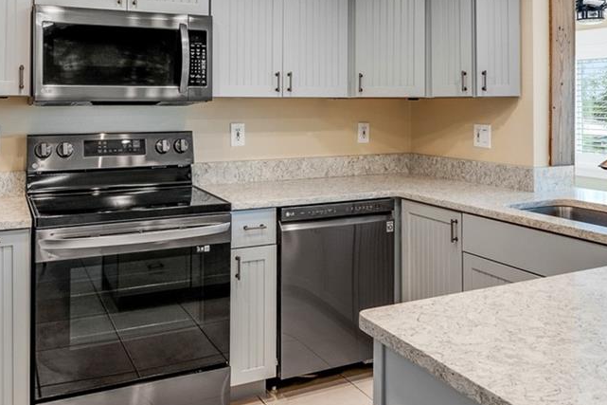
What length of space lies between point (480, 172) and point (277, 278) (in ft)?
4.37

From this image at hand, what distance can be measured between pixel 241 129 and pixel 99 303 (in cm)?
134

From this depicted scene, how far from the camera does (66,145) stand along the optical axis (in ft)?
10.2

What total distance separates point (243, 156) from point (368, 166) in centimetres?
84

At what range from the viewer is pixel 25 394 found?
2.67 metres

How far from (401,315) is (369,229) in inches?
74.3

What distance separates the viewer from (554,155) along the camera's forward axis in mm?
3308

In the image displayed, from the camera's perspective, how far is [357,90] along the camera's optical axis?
362cm

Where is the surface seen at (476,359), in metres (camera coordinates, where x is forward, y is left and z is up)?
(1.13, -0.30, -0.26)

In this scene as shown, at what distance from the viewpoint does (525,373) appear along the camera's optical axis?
42.3 inches

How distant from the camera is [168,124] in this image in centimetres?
342

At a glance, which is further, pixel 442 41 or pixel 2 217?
pixel 442 41

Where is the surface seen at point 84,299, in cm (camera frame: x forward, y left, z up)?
(264, 85, -35)

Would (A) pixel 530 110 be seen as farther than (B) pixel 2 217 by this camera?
Yes

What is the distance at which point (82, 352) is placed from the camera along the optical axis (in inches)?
106

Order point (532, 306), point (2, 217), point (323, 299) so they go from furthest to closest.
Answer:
1. point (323, 299)
2. point (2, 217)
3. point (532, 306)

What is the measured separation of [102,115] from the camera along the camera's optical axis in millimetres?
3254

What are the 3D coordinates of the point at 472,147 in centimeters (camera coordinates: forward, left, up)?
(366, -98, 34)

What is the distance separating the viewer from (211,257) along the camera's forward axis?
2.86m

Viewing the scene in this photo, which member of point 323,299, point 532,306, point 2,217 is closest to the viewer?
point 532,306

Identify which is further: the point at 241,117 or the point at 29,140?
the point at 241,117

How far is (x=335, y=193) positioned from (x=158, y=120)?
39.9 inches

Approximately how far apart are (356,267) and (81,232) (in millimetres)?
1325
